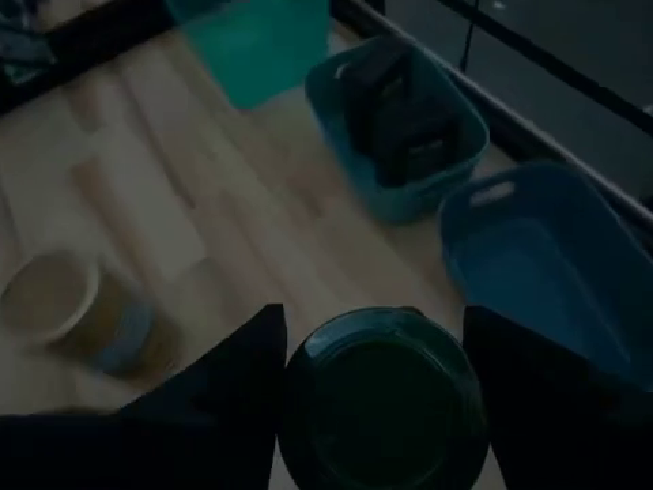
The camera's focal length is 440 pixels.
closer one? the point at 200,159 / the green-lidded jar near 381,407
the green-lidded jar near 381,407
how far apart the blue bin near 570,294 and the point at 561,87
1456 mm
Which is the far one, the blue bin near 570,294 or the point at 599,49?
the point at 599,49
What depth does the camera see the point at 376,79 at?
323 mm
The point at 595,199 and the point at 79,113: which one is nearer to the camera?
the point at 595,199
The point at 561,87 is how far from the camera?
1488 mm
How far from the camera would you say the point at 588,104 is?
1438 mm
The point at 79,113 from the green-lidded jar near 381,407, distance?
514 mm
